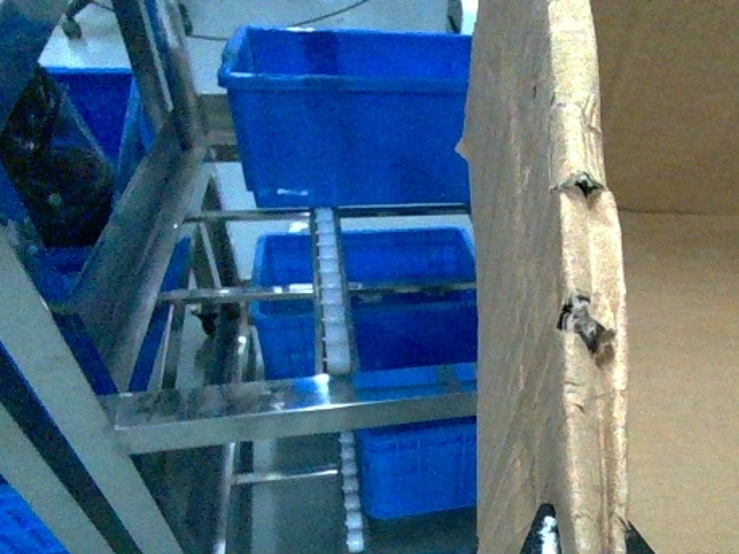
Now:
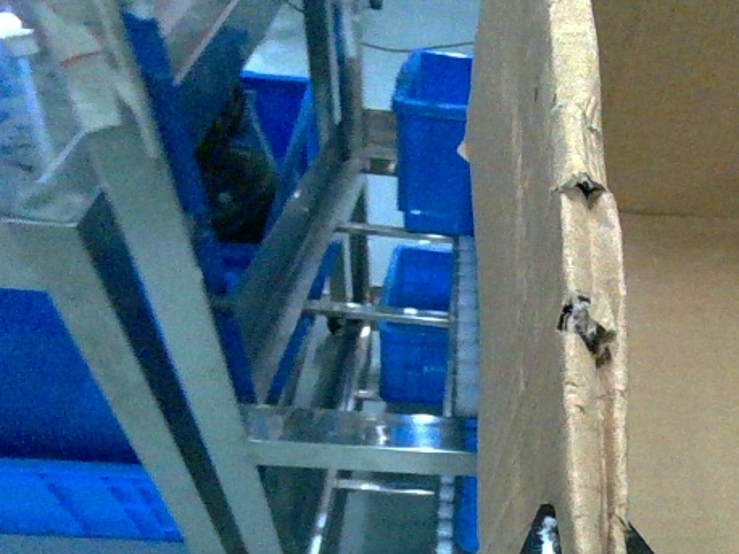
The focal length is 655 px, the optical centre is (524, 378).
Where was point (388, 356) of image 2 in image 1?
[269, 345]
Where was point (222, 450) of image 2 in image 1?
[89, 444]
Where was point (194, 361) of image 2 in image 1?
[34, 351]
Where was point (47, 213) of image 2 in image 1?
out of view
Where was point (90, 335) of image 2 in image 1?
out of view
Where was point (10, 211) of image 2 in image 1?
out of view
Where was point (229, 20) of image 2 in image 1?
out of view
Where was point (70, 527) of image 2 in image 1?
out of view
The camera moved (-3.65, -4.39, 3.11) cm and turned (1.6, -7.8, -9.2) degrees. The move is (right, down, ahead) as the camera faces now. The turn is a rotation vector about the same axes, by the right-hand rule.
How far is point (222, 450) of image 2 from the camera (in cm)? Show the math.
Match in image 1: (89, 444)
Lens distortion: small
Without the rotation = (89, 444) rotated by (-1.6, 7.8, 9.2) degrees = (201, 398)
Parallax in y = 398 - 450 = -52 px
Pixels from centre = 398 - 378 = 20 px
Depth = (focal length × move down - pixels from centre × move ahead) / parallax = (655 × (-4.39) - 20 × 3.11) / (-52) = (-2875.45 - 62.2) / (-52) = -2937.65 / (-52) = 56.5 cm
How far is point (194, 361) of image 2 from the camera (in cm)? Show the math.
Match in image 1: (34, 351)
Lens distortion: small
Without the rotation = (34, 351) rotated by (-1.6, 7.8, 9.2) degrees = (169, 306)
Parallax in y = 306 - 361 = -55 px
Pixels from centre = 306 - 378 = -72 px
Depth = (focal length × move down - pixels from centre × move ahead) / parallax = (655 × (-4.39) - (-72) × 3.11) / (-55) = (-2875.45 - (-223.92)) / (-55) = -2651.53 / (-55) = 48.2 cm
